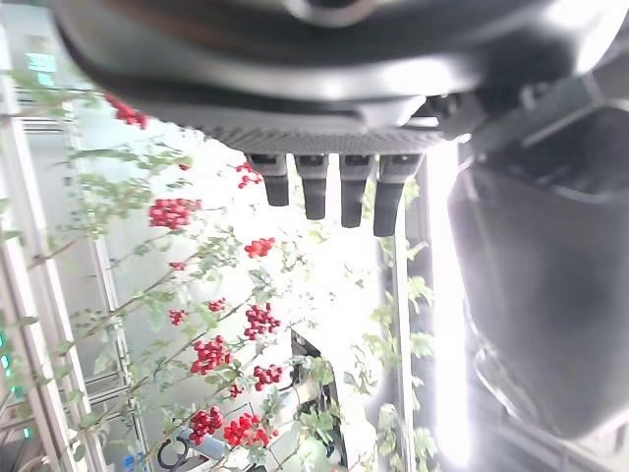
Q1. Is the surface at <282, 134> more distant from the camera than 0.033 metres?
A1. Yes

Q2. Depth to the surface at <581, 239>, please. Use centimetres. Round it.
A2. Its depth is about 8 centimetres.

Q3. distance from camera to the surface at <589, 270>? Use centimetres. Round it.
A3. Its depth is about 8 centimetres.

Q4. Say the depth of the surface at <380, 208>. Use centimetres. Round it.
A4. Depth: 16 centimetres.

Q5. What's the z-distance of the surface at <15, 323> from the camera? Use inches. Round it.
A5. Looks like 22 inches.

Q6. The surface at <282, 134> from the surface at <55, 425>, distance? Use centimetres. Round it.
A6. I'd say 85 centimetres.

